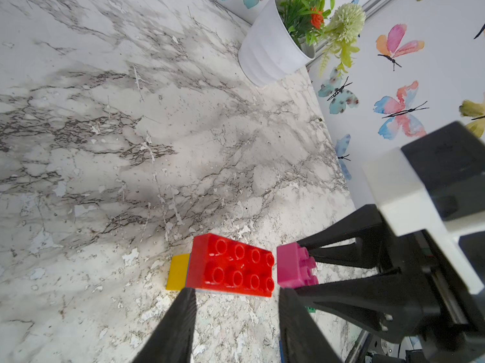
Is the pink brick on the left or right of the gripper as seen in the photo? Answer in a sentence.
With the gripper as reference, the pink brick sits to the right.
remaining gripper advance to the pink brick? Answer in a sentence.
The axial distance from the jaws to the pink brick is 0.052 meters.
